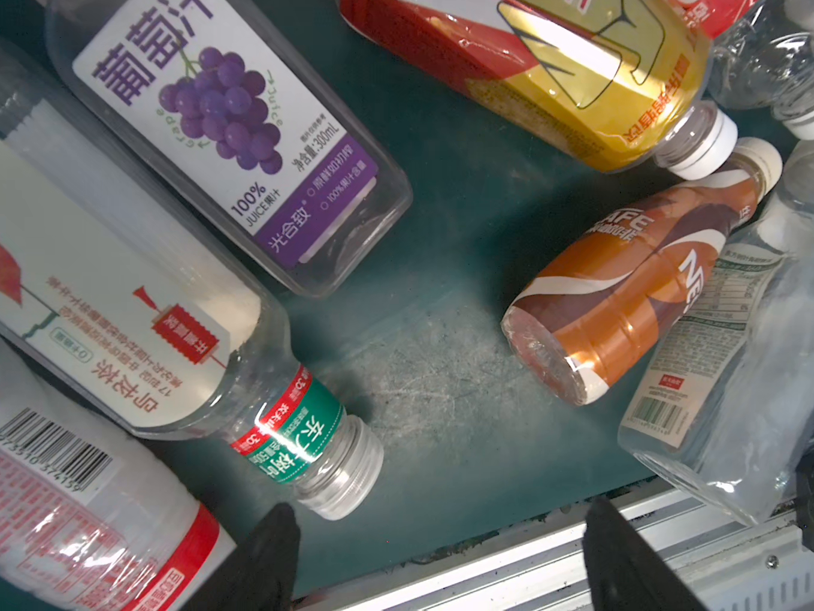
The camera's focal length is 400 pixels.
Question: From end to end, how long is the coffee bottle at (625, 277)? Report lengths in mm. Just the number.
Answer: 172

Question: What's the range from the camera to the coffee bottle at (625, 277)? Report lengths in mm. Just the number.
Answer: 185

